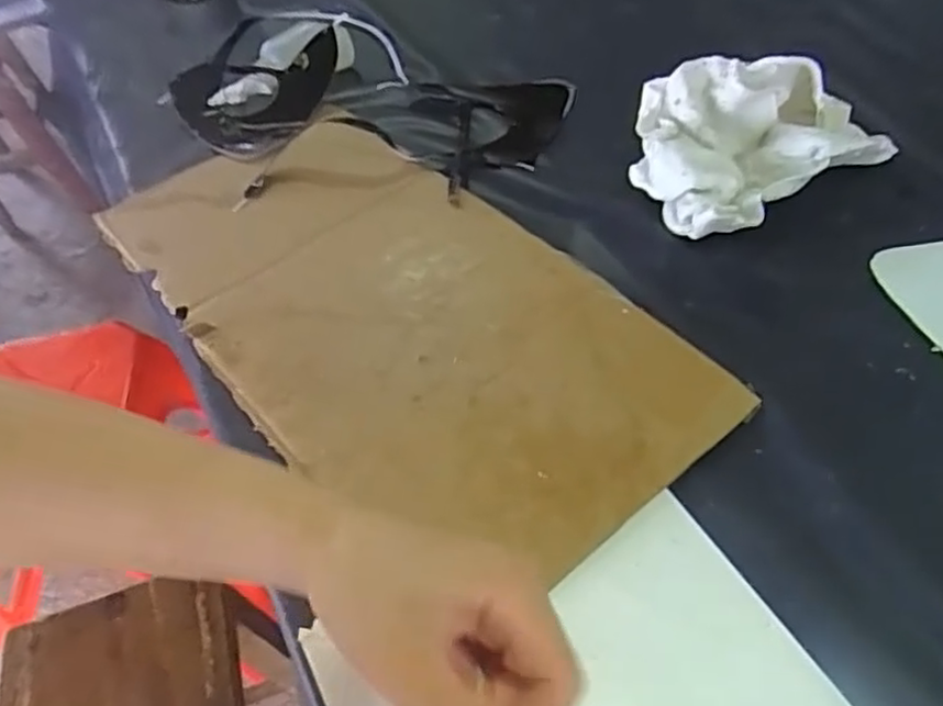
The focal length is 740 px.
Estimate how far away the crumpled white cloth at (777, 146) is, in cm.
70.3
